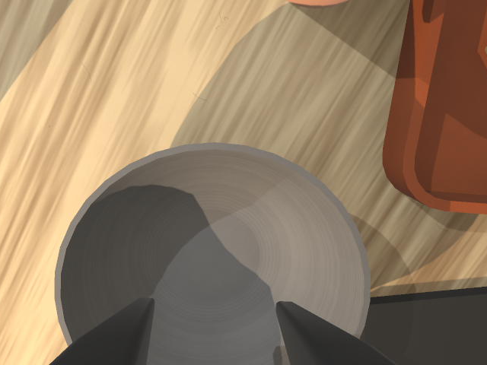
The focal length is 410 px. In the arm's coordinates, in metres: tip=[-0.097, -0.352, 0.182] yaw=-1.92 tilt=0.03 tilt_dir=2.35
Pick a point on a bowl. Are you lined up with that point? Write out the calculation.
Bowl: pixel (212, 254)
Spot straight below the gripper: (209, 224)
Gap right in the picture ≈ 0.003 m
Gap up in the picture ≈ -0.018 m
Picture right, in the arm's axes = (cos(yaw), sin(yaw)) = (cos(-1.92), sin(-1.92)) = (-0.342, -0.940)
Picture up, in the arm's axes = (-sin(yaw), cos(yaw)) = (0.940, -0.342)
Move = gap right × picture right + gap up × picture up = 0.003 × (-0.342, -0.940) + (-0.018) × (0.940, -0.342) = (-0.018, 0.003) m
New position = tip + move = (-0.097, -0.352) + (-0.018, 0.003) = (-0.115, -0.349) m
Length of the move = √((-0.018)² + 0.003²) = 0.018 m
Lined up (within 0.02 m)? 0.018 < 0.02, so yes
